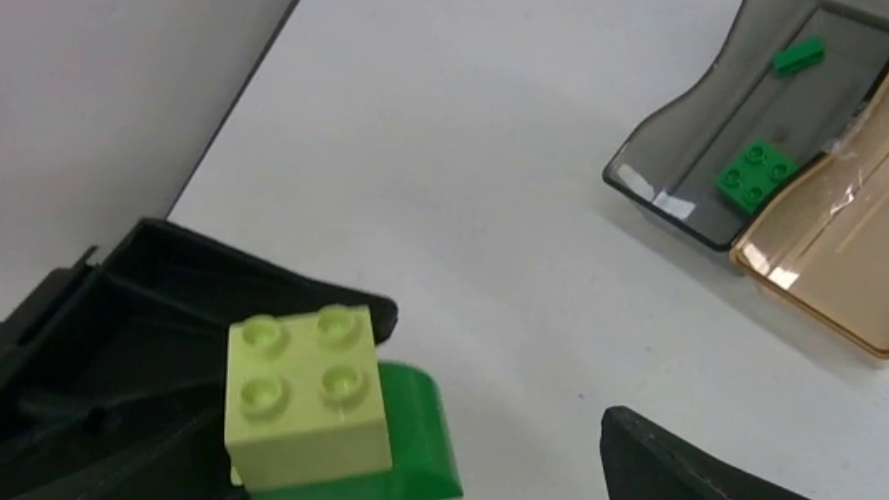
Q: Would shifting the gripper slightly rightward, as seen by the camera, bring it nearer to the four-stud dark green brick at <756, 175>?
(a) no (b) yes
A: b
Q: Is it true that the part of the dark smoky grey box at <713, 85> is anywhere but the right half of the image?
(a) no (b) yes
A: a
